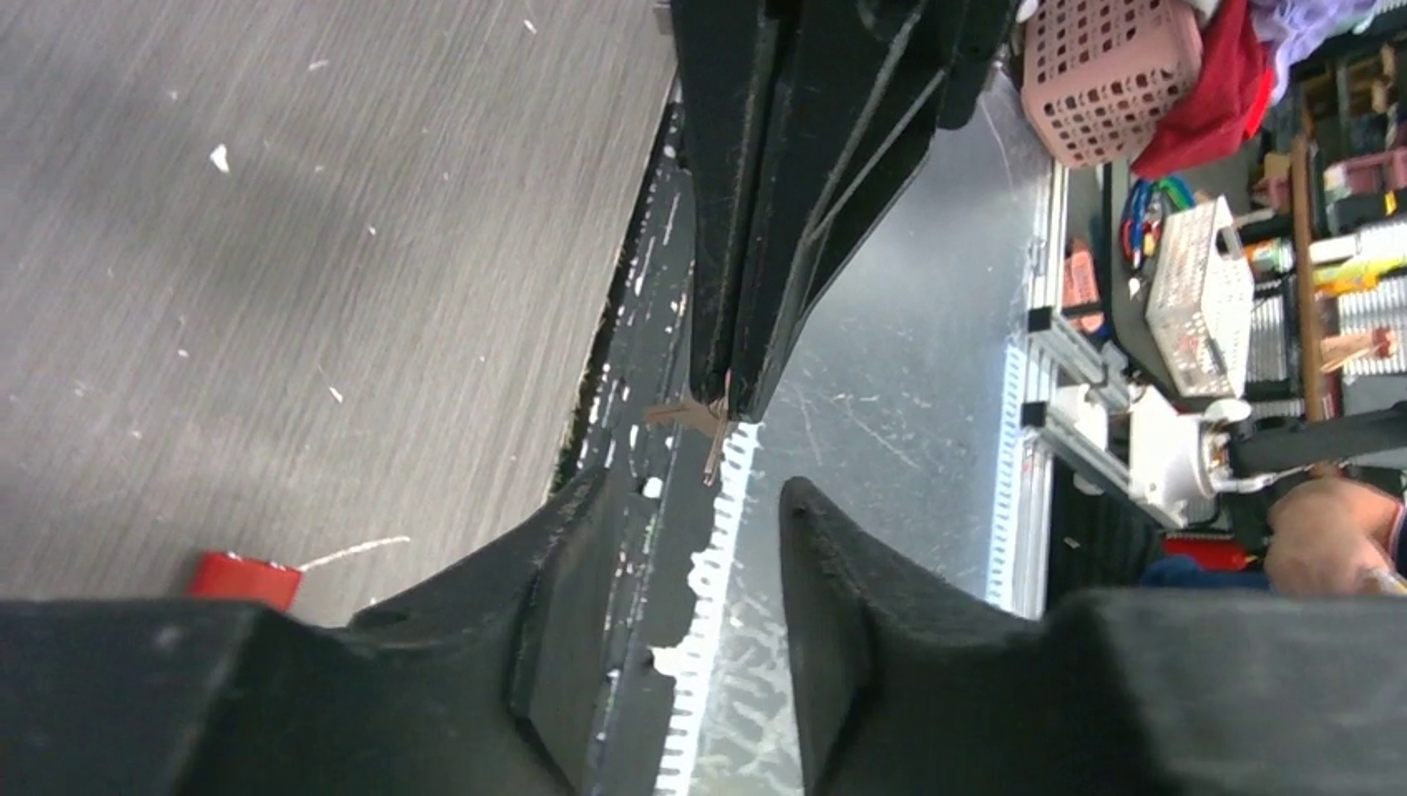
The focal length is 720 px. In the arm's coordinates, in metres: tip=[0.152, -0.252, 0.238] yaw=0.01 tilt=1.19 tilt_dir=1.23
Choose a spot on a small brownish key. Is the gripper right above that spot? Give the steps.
Small brownish key: pixel (704, 422)
Spot straight below the gripper: (368, 517)
Error right in the picture ≈ 0.002 m
Error up in the picture ≈ 0.014 m
Picture right, in the arm's axes = (cos(yaw), sin(yaw)) = (cos(0.01), sin(0.01)) = (1.000, 0.010)
Picture up, in the arm's axes = (-sin(yaw), cos(yaw)) = (-0.010, 1.000)
Move = error right × picture right + error up × picture up = 0.002 × (1.000, 0.010) + 0.014 × (-0.010, 1.000) = (0.002, 0.014) m
Target = tip + move = (0.152, -0.252) + (0.002, 0.014) = (0.154, -0.238) m
Distance to move = √(0.002² + 0.014²) = 0.014 m
Lined up (within 0.02 m)? 0.014 < 0.02, so yes
